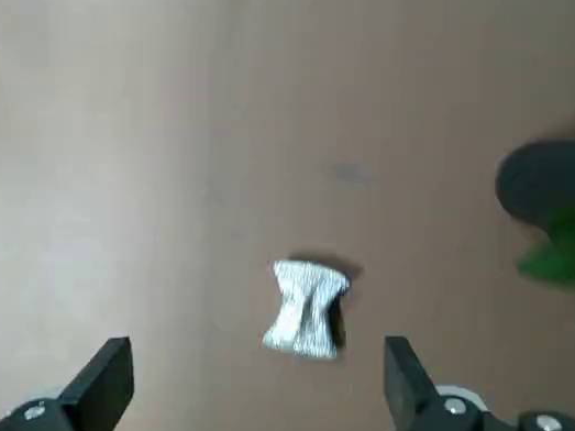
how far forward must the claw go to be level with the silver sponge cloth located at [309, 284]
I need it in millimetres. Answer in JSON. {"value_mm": 358}
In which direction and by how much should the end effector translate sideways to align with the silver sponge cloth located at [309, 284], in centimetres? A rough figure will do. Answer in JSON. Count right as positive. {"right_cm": 4}
